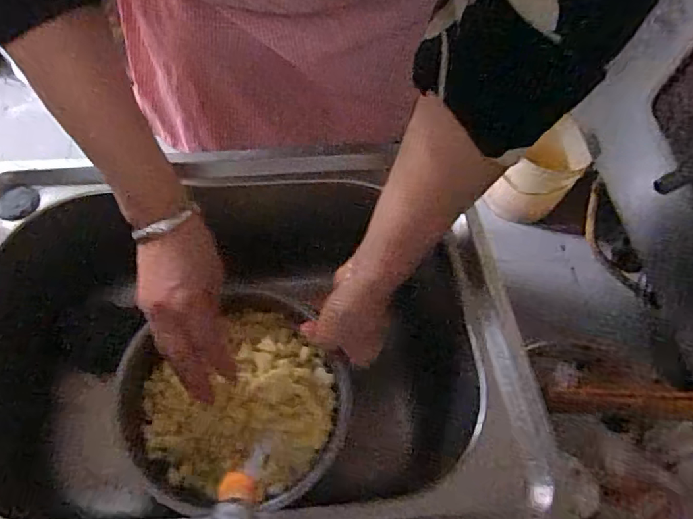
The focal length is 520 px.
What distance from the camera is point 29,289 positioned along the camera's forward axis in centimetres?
45.7

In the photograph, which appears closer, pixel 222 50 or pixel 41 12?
pixel 41 12

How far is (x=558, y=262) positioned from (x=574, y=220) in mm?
108

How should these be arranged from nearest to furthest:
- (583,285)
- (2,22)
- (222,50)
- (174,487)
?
(2,22) < (174,487) < (222,50) < (583,285)

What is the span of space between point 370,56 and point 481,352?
1.075ft

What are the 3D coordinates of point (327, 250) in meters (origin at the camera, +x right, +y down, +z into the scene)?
(-0.025, -0.012, 0.609)

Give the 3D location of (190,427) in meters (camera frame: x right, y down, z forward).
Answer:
(-0.153, 0.162, 0.500)

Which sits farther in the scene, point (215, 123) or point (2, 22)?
point (215, 123)

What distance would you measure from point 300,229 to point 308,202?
0.034m

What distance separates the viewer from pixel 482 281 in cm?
45.8

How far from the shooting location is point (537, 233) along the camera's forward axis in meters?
1.401

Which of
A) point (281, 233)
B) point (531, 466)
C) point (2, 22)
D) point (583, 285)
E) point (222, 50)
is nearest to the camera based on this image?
point (2, 22)

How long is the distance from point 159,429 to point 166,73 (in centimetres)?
37.9

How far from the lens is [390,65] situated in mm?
564

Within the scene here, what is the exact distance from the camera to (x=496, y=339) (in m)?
0.436

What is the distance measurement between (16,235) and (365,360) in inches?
13.49

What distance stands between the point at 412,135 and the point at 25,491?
0.436 m

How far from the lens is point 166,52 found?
0.541 m

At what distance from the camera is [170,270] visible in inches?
16.77

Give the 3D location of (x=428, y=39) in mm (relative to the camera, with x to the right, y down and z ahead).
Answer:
(53, -147, 350)

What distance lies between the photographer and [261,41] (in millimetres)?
550

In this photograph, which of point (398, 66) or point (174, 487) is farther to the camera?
point (398, 66)

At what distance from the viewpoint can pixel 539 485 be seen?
15.04 inches
